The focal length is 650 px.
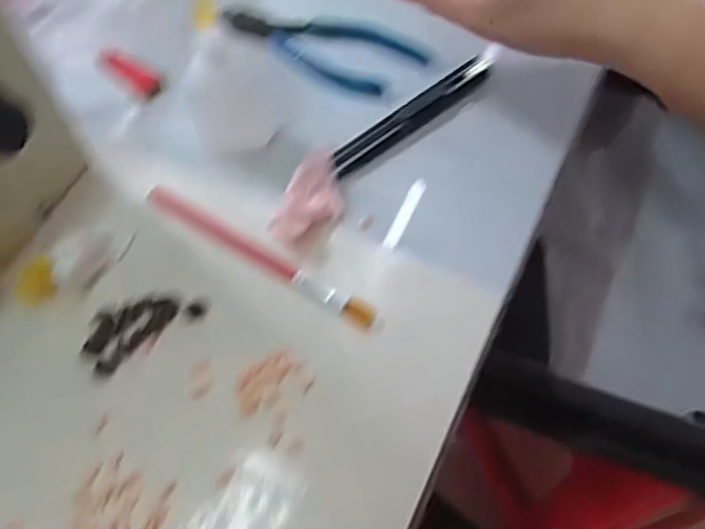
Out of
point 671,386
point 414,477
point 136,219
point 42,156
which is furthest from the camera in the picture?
point 671,386

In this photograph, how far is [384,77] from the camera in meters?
0.398

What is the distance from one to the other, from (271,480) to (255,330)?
72 mm

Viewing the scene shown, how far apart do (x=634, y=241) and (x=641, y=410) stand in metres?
0.223

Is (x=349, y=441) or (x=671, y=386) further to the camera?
(x=671, y=386)

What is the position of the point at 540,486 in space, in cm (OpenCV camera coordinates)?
(23.1, 27.3, 80.1)

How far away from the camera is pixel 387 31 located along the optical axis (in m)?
0.417

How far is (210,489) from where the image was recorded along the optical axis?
0.953 ft

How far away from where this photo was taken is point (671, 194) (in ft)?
2.134

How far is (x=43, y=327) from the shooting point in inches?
12.76

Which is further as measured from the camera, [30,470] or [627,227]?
[627,227]

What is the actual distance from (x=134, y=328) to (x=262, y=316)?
64 mm

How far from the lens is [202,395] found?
31.0 cm

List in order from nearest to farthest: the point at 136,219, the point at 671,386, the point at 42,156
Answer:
the point at 42,156, the point at 136,219, the point at 671,386

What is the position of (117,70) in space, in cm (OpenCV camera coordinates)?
(-14.7, -12.1, 40.8)

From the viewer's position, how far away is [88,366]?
1.039ft

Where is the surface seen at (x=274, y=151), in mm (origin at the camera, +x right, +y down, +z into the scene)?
(-45, -65, 375)

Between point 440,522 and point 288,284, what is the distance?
301 mm

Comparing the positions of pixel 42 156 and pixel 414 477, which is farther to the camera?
pixel 42 156

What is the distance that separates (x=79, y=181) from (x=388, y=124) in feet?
0.590

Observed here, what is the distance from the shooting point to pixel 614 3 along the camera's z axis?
0.915 feet

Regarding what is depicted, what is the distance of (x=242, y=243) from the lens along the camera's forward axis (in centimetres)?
34.8

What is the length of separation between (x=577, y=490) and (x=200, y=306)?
0.624 meters
